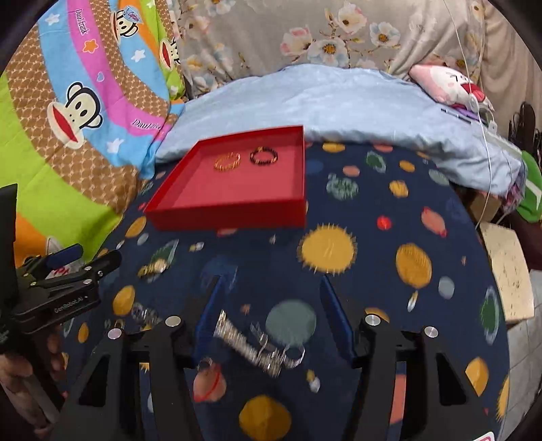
Identify whichever of pixel (368,334) and pixel (159,169) lies farther from the camera.

pixel (159,169)

What's the z-distance of pixel (222,119) from the camera in centimetres?

54.1

Between pixel (186,146) and pixel (222,119), how far is it in centimetres?

15.5

